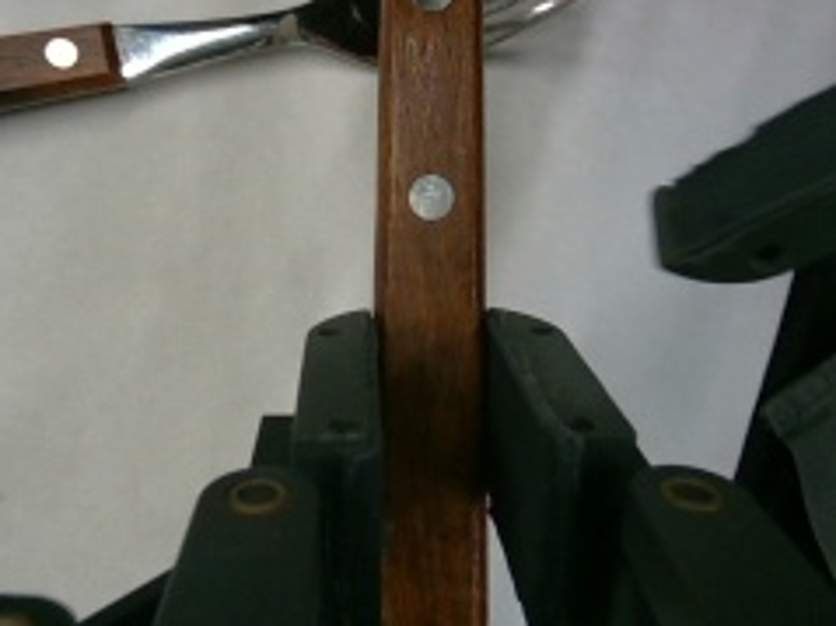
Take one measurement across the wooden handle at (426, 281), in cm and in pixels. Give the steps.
True span ≈ 1.3 cm
Edge pixels: (376, 281), (484, 281)
Apparent span = 484 − 376 = 108 px
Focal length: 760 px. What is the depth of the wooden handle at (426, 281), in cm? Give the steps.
Distance from the camera = focal length × true span ÷ apparent span = 760 × 1.3 ÷ 108 = 9.1 cm
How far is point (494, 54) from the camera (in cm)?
17.5
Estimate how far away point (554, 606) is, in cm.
7.2
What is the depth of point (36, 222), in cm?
15.4
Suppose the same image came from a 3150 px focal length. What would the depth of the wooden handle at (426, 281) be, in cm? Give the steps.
Distance from the camera = focal length × true span ÷ apparent span = 3150 × 1.3 ÷ 108 = 37.9 cm
